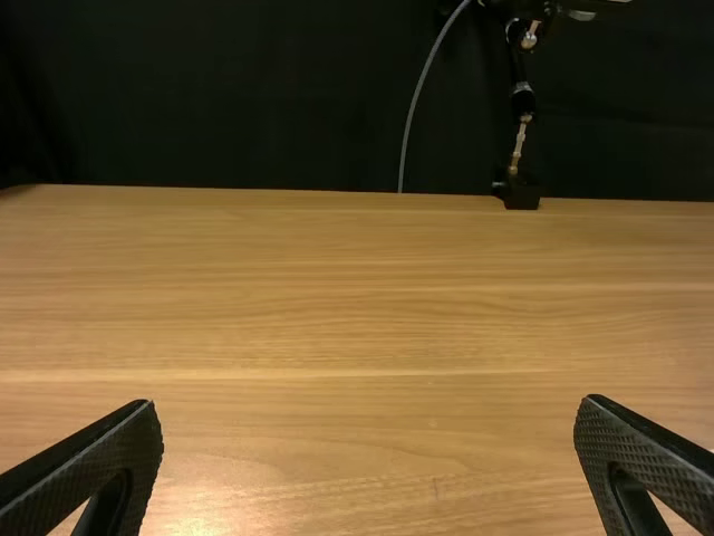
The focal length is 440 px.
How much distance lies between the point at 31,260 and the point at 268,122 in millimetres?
339

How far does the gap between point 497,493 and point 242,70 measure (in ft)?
1.864

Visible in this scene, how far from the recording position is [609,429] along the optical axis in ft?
0.234

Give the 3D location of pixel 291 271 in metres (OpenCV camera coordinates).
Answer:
(-0.067, 0.006, 0.424)

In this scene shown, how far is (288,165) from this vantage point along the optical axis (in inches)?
25.59

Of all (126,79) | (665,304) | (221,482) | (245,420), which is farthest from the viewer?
(126,79)

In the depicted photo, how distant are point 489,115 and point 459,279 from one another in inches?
13.09

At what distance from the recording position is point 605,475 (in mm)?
72

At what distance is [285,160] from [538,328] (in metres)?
0.435

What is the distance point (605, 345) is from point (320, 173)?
1.479 feet

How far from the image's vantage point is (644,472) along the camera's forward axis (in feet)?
0.207

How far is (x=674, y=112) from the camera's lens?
0.674m

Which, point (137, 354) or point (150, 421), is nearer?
point (150, 421)

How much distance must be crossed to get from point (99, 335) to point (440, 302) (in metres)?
0.278

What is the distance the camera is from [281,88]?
598 millimetres

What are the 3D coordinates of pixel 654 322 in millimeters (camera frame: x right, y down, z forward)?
(261, 50, 384)

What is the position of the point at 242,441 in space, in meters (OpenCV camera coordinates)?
(-0.070, 0.104, 0.257)

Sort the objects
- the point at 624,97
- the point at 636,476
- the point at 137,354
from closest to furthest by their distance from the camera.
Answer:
1. the point at 636,476
2. the point at 137,354
3. the point at 624,97

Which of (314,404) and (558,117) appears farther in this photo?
(558,117)

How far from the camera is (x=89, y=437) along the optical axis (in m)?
0.068

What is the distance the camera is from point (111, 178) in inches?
24.97

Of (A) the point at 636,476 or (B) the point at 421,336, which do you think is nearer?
(A) the point at 636,476

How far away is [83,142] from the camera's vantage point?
0.607 metres
